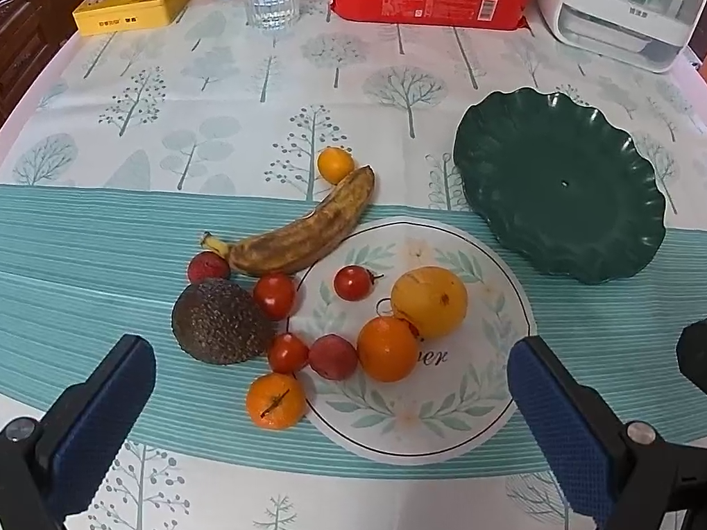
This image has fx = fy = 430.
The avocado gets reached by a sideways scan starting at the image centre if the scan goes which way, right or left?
left
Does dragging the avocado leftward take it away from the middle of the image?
yes
